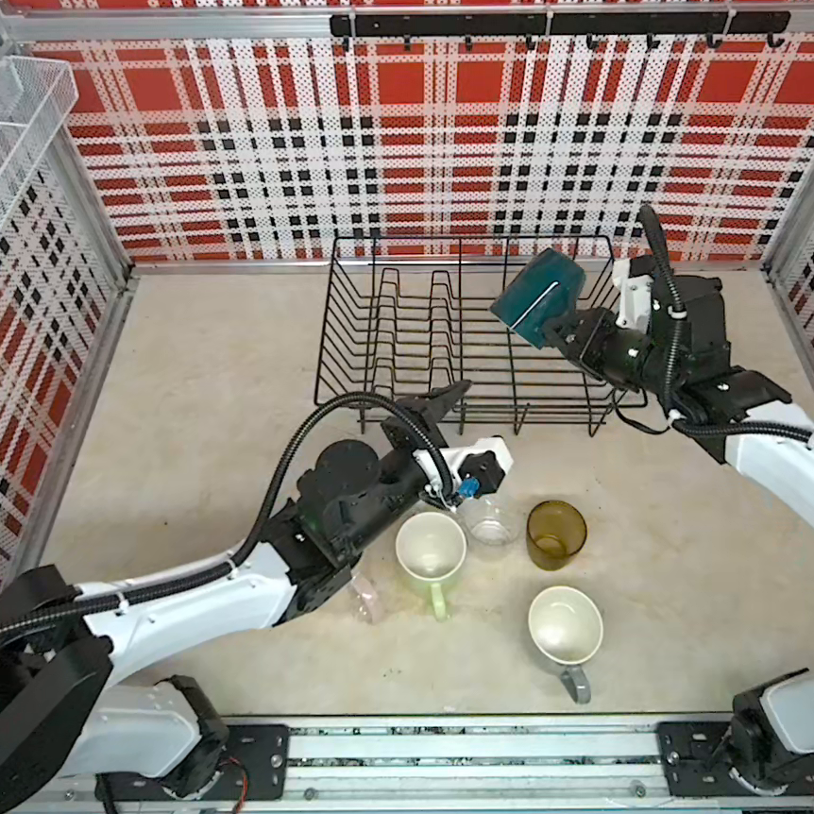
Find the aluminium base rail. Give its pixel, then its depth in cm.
(364, 793), 74.6 cm
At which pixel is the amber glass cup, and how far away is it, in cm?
(556, 532), 90.1 cm
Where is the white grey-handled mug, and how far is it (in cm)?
(566, 625), 85.1 cm
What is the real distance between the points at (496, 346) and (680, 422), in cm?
49.8
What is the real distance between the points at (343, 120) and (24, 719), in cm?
86.3
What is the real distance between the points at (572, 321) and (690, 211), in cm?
54.2
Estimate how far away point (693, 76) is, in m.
1.00
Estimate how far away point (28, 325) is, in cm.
100.5
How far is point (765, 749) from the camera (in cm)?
66.2
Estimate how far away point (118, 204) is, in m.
1.17
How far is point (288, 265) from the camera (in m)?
1.31
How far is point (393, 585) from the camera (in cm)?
87.5
